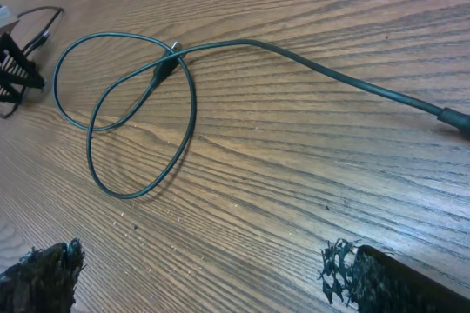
Ignoring left-right and up-down, how far ahead of the fingers along the approach axis is the thicker plug located at x=469, y=123? Tell me briefly.
About 5.1 cm along the axis.
Gripper needs to face the thicker plug located at x=469, y=123. What's the shift across and up/down? Tell me briefly.
About 11.4 cm right and 3.1 cm up.
